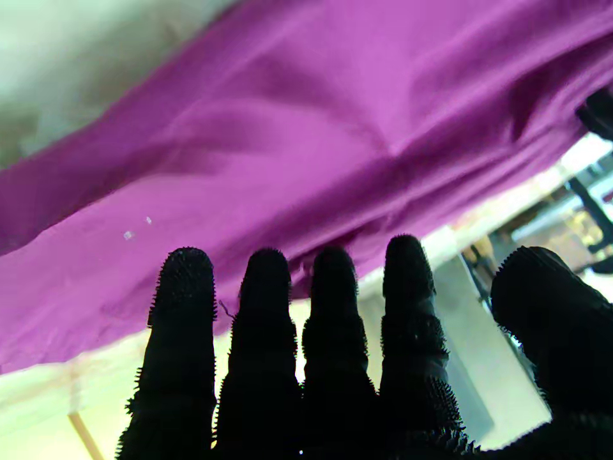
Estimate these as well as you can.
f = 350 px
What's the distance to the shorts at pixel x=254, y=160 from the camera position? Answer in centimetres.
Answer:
Maybe 16.2 cm.
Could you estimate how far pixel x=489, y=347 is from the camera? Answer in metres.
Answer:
Roughly 0.880 m.
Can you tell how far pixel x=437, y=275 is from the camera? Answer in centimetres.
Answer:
92.6 cm.
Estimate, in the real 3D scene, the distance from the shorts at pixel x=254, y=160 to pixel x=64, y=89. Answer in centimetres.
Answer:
Roughly 7.4 cm.
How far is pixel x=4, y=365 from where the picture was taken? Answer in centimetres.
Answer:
Roughly 23.2 cm.
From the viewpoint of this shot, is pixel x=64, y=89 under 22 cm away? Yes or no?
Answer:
yes
